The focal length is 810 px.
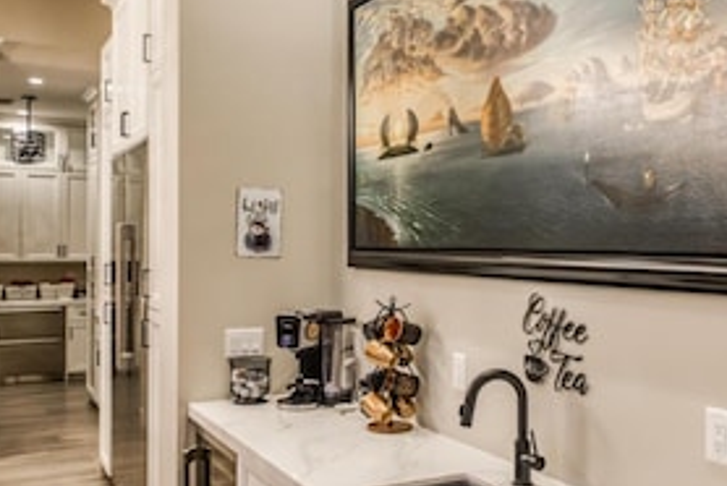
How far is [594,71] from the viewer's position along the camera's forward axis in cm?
192

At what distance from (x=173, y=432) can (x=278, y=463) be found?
41.2 inches

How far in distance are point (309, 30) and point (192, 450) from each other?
5.68ft

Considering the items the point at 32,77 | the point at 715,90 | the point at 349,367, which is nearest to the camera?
the point at 715,90

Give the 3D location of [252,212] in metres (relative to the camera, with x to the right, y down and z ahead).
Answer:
(-0.44, -0.12, 3.24)

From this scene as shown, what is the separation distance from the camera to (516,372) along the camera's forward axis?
225cm

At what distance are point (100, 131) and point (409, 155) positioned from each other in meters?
3.88

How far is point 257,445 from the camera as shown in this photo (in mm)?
2463

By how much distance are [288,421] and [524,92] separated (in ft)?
4.51

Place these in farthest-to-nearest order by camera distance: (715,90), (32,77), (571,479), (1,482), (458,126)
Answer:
(32,77) → (1,482) → (458,126) → (571,479) → (715,90)

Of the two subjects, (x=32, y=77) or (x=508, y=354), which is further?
(x=32, y=77)

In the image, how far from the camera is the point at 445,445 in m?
2.47

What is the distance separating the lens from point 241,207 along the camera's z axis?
127 inches

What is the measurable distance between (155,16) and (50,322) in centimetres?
587

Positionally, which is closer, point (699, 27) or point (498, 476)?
point (699, 27)

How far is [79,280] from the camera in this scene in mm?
9320

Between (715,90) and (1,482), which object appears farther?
(1,482)

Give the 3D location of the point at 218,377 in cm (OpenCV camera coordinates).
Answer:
(-56, 52, 321)

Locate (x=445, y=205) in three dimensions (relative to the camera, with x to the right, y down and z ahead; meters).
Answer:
(0.27, -0.12, 2.55)

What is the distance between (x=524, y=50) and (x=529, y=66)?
6cm

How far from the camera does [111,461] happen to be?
16.3ft

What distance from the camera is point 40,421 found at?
6.94 meters

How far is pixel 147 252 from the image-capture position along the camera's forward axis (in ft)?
12.5
